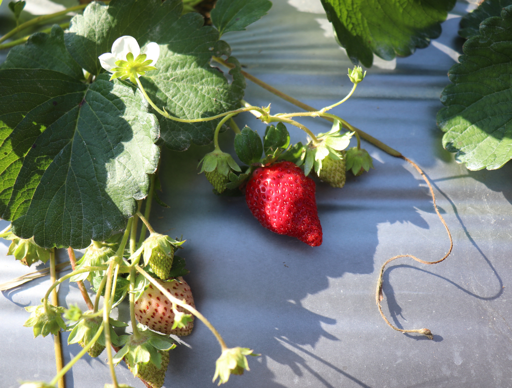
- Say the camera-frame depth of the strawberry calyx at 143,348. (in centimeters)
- 16.9 cm
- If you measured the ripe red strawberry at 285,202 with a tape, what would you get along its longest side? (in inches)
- 1.7 in
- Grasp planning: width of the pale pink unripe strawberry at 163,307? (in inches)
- 1.0 in
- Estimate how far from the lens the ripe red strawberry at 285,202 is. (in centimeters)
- 18.9 cm
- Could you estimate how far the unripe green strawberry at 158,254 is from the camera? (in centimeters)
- 17.5 cm
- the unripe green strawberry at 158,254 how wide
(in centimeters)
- 1.2 cm
